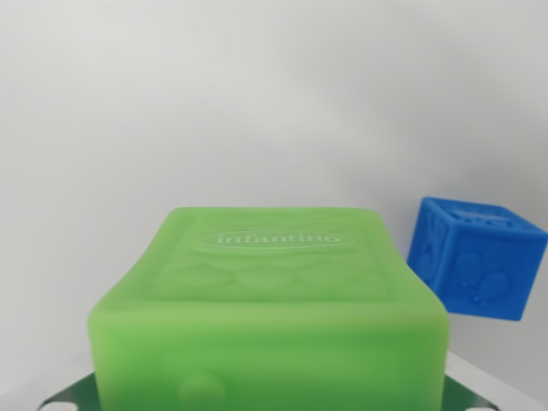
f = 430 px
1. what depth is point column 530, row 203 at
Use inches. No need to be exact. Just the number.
11
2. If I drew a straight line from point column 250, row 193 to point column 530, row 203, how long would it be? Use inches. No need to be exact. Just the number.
7
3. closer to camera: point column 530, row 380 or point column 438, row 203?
point column 438, row 203
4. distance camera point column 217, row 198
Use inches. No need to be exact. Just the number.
11
